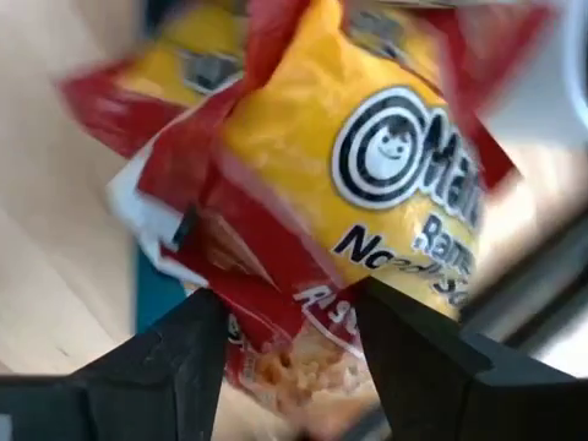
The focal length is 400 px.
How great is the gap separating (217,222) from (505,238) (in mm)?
263

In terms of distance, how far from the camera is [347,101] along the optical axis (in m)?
0.091

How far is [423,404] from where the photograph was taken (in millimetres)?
75

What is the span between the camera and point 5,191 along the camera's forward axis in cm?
15.2

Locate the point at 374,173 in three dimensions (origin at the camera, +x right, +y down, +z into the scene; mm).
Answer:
(19, -11, 97)

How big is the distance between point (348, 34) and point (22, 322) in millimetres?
173

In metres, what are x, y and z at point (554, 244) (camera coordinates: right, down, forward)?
(0.191, 0.018, 0.308)

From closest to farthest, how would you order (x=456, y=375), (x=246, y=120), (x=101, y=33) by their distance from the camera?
(x=456, y=375) → (x=246, y=120) → (x=101, y=33)

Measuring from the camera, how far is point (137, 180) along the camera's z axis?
3.26 inches

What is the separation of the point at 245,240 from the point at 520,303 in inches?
10.51

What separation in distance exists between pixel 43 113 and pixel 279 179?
123mm

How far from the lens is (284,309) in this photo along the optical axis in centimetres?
9.7

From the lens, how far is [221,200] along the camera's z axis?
0.089 meters

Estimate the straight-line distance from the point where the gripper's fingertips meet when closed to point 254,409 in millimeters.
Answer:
149

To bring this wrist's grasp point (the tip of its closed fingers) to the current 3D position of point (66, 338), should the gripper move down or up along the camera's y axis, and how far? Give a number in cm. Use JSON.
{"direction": "down", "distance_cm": 3.5}

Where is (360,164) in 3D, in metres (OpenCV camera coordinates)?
(0.015, -0.013, 0.096)

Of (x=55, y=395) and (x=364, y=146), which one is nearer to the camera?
(x=55, y=395)

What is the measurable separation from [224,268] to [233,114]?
1.42 inches

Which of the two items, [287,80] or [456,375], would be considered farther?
[287,80]

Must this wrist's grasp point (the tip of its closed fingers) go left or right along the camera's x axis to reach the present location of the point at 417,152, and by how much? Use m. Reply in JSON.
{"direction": "right", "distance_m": 0.030}

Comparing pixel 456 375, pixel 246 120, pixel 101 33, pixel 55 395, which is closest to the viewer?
pixel 55 395

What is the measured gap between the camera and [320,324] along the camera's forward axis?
0.101m

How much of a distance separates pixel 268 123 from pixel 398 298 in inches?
1.93

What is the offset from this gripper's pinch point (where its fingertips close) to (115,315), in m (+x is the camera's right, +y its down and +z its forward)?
(-0.086, 0.026, 0.072)

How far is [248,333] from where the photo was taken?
0.314 ft

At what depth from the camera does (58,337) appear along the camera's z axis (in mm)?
171
